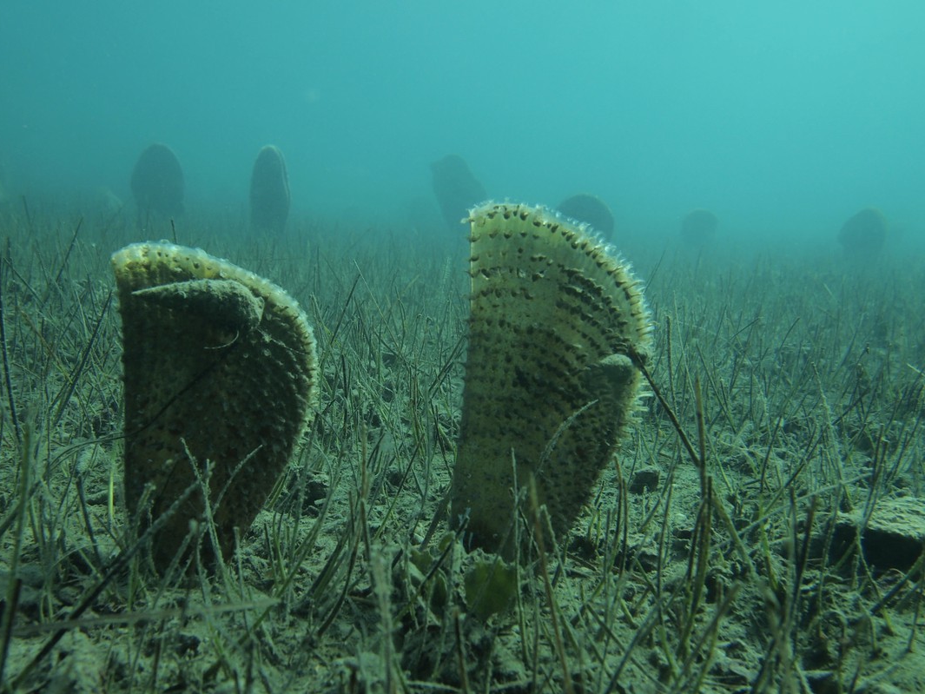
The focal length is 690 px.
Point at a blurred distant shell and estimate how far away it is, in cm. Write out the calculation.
Position in the image: (269, 192)
Endpoints: (269, 145), (269, 233)
Apparent span = 233 - 145 = 88 px
True span ≈ 26.0 cm
Distance from the camera = focal length · true span / apparent span = 690 · 26.0 / 88 = 203.9 cm
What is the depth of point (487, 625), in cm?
38.6
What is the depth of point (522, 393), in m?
0.411
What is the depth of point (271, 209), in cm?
206.5
